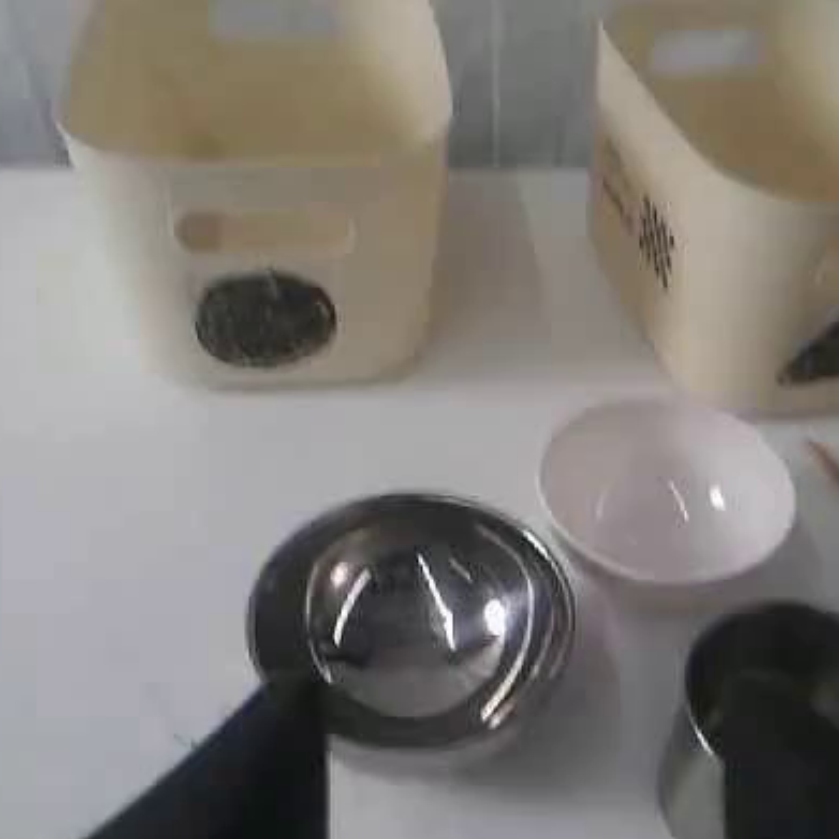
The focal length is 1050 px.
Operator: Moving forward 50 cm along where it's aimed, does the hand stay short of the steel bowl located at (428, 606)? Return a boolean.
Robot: false
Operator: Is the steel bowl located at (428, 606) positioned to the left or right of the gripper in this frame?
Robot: left
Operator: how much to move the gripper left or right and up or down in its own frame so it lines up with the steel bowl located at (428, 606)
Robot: left 3.6 cm, down 13.0 cm
